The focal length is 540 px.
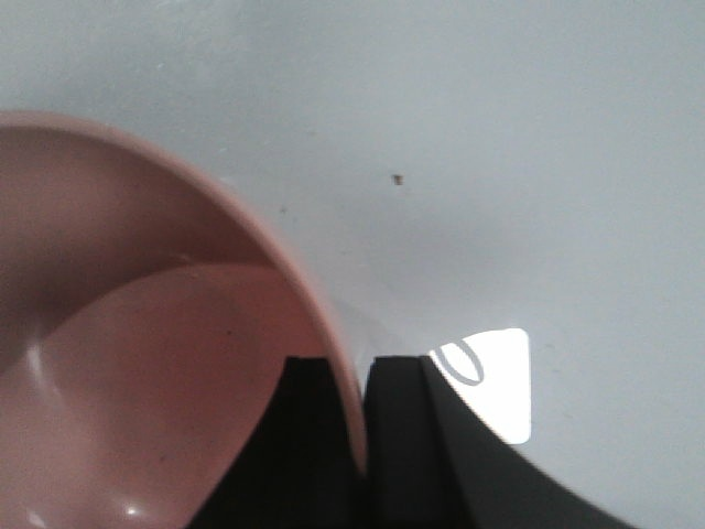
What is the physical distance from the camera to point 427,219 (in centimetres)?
19.5

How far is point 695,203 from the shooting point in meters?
0.193

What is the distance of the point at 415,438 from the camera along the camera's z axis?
86mm

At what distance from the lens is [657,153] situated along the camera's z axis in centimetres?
19.3

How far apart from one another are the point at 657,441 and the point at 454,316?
3.35 inches

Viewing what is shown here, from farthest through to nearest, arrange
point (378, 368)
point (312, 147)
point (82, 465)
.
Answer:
point (312, 147) > point (82, 465) > point (378, 368)

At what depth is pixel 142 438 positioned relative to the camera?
0.168 m

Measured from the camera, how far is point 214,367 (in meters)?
0.171

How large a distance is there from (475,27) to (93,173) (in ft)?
0.447

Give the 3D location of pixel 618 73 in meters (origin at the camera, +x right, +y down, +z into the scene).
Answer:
(0.095, -0.063, 0.193)

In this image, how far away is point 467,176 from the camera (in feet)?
0.638

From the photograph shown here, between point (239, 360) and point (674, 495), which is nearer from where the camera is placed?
point (239, 360)

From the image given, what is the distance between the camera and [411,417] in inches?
3.60

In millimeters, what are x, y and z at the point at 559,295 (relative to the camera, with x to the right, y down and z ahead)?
(75, 16, 196)

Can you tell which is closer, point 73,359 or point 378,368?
point 378,368

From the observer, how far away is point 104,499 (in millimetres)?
161

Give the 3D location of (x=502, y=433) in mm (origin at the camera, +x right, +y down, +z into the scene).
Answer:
(56, 66, 199)

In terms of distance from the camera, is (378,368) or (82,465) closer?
(378,368)

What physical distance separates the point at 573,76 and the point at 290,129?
0.102 meters

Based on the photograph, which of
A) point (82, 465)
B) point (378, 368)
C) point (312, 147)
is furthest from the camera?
point (312, 147)

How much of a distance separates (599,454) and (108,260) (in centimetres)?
18.0

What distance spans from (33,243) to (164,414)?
0.208 feet

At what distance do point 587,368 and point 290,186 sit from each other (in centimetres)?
12.5
